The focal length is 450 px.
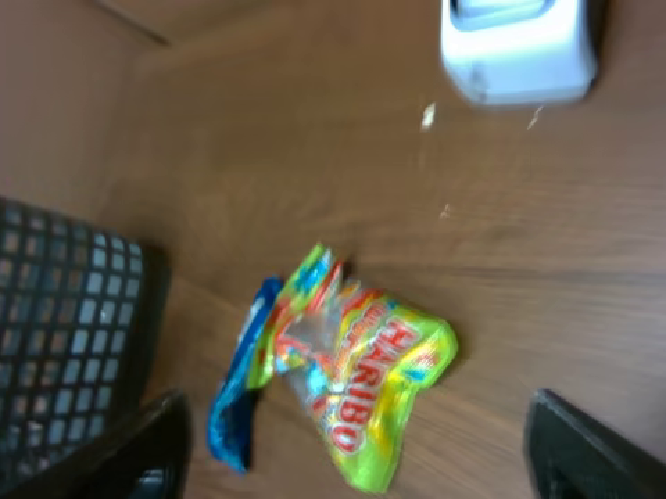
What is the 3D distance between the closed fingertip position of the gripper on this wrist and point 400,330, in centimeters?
21.3

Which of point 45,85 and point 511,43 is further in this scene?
point 45,85

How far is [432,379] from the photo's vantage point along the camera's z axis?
0.995ft

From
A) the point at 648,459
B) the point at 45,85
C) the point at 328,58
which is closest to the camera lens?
the point at 648,459

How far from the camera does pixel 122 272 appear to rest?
57.2 centimetres

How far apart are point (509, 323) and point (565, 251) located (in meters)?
0.057

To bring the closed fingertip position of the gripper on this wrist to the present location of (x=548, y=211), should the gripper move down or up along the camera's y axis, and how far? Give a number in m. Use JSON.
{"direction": "up", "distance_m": 0.059}

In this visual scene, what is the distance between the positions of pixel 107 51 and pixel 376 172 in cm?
76.3

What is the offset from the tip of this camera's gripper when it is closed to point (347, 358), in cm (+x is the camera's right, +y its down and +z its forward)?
(0.6, 4.1, 21.7)

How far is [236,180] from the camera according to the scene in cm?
54.8

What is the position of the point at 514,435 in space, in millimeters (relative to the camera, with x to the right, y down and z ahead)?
(112, 115, 270)

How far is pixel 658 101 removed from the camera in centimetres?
24.9

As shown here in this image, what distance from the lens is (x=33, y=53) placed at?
822 millimetres

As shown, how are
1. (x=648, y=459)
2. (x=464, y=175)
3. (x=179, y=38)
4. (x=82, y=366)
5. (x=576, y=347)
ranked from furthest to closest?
(x=179, y=38), (x=82, y=366), (x=464, y=175), (x=576, y=347), (x=648, y=459)

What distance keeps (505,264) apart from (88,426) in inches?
21.28

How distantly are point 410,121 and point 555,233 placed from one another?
0.160 metres

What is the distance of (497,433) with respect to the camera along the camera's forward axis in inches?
10.95

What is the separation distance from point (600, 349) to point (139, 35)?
930 millimetres

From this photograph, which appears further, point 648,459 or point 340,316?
point 340,316

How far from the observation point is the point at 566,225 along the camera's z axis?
0.272 meters

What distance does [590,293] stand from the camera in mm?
256

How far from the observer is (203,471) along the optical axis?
1.594 feet

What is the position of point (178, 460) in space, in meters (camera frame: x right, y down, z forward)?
(-0.030, 0.042, 0.090)

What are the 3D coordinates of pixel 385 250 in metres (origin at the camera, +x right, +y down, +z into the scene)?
(0.043, 0.000, 0.369)

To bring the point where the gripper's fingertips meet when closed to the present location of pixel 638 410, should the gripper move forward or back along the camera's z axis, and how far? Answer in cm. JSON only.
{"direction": "forward", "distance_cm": 13.4}

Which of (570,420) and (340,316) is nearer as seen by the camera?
(570,420)

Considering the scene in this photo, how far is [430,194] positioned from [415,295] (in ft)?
0.262
